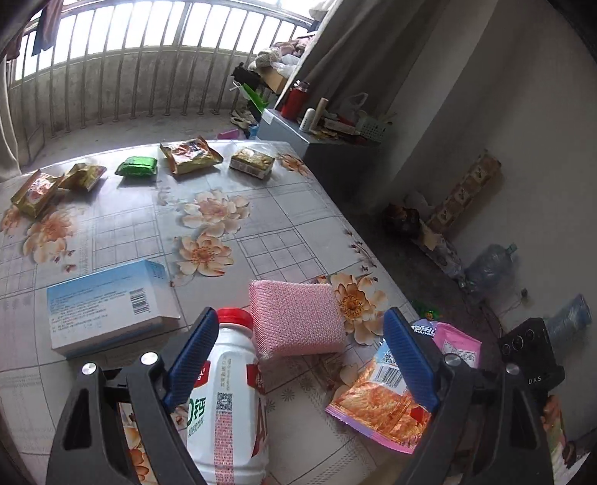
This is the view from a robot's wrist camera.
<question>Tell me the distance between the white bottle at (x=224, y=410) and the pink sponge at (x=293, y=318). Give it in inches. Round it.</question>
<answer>Approx. 5 inches</answer>
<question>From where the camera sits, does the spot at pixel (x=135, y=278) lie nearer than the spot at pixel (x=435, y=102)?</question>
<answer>Yes</answer>
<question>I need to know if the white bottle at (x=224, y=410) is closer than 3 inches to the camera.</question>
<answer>No</answer>
